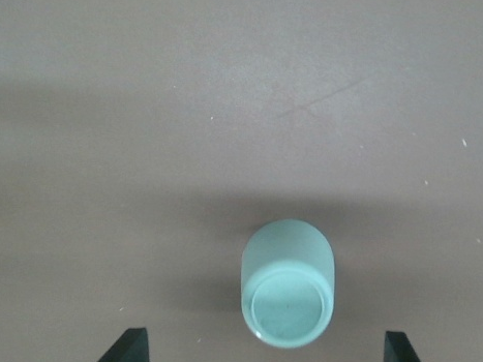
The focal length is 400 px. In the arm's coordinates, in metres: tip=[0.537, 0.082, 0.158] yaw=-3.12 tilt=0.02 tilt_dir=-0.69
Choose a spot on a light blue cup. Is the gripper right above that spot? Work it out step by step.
Light blue cup: at (288, 266)
Going straight down, the gripper lands at: (279, 282)
Error right in the image: about 0.005 m
Error up in the image: about 0.010 m
Image right, in the arm's axes = (cos(yaw), sin(yaw)) = (cos(-3.12), sin(-3.12)) = (-1.000, -0.022)
Image up, in the arm's axes = (-sin(yaw), cos(yaw)) = (0.022, -1.000)
Move = error right * image right + error up * image up = 0.005 * (-1.000, -0.022) + 0.010 * (0.022, -1.000) = (-0.005, -0.010) m
New position = tip + move = (0.537, 0.082) + (-0.005, -0.010) = (0.532, 0.072) m
Distance to move = sqrt((-0.005)^2 + (-0.010)^2) = 0.011 m
Lined up (within 0.02 m)? 0.011 < 0.02, so yes
